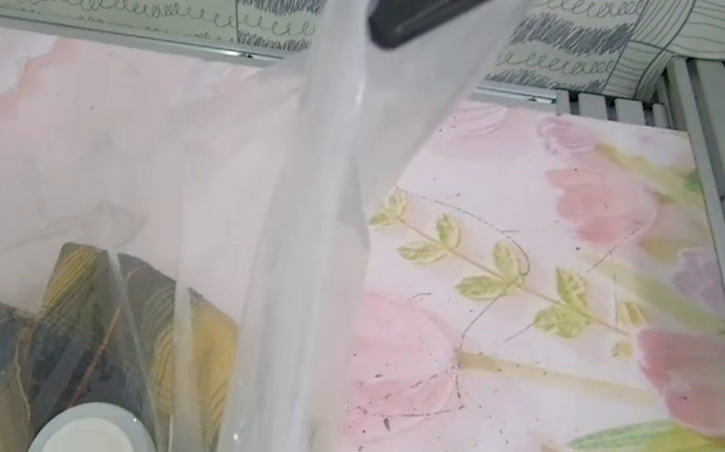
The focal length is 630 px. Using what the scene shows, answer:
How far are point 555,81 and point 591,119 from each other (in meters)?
0.10

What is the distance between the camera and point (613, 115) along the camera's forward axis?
0.59 m

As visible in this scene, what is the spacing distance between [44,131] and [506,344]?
372 mm

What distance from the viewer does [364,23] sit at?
0.10m

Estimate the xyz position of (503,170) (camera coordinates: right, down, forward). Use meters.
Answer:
(0.098, -0.037, 0.500)

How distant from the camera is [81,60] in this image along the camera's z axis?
0.53m

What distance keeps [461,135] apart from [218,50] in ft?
0.79

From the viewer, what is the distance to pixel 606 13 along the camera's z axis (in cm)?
59.2

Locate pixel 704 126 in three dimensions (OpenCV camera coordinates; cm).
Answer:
(25.8, -6.9, 55.9)

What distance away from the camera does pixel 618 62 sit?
2.041ft

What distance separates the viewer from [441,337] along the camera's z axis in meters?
0.40

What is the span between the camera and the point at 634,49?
61.1 centimetres

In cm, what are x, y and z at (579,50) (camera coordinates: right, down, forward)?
(18.3, -14.2, 61.7)

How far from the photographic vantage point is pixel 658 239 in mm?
474

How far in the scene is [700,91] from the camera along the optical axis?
59.1 centimetres

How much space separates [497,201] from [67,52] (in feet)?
1.26

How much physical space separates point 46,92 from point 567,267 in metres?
0.42
